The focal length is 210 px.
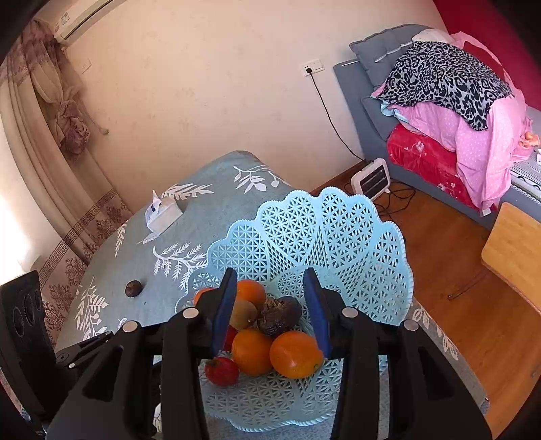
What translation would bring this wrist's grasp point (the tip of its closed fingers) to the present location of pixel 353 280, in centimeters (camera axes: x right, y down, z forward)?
(7.3, 1.4, 3.6)

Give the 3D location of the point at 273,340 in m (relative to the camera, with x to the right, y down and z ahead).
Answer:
(0.004, 0.096, 0.150)

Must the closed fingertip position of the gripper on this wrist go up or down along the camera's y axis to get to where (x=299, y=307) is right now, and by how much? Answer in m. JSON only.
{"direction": "down", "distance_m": 0.032}

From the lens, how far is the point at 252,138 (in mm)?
1253

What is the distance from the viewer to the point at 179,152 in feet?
3.804

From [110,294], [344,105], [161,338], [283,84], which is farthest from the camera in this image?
[344,105]

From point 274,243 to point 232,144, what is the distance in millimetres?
1145

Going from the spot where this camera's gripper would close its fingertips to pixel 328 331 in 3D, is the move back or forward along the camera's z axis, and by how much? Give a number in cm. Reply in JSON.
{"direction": "back", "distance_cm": 5.9}

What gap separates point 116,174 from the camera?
1078mm

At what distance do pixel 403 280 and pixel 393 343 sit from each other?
4.8cm

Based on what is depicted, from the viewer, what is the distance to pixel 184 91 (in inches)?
39.30

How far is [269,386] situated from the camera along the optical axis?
12.5cm

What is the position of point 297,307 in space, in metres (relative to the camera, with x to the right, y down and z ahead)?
(0.023, 0.068, 0.155)

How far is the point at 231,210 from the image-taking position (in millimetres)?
392

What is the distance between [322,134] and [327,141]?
0.067m

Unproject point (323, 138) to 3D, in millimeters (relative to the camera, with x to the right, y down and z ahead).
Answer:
(397, -604, 1382)

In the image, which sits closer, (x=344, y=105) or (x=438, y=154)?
(x=438, y=154)

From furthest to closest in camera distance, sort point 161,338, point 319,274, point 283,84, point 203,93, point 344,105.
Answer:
point 344,105 > point 283,84 > point 203,93 > point 319,274 > point 161,338

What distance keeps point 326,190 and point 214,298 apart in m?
0.143

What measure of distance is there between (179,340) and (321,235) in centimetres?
17.3

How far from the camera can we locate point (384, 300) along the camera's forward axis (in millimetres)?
119

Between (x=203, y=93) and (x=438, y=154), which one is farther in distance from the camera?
(x=203, y=93)

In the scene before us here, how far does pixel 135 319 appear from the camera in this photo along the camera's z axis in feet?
0.926

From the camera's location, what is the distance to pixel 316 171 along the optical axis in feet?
4.900

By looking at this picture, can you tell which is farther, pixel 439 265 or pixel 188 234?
pixel 439 265

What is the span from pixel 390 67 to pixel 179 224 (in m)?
1.569

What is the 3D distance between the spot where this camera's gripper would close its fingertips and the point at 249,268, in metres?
0.115
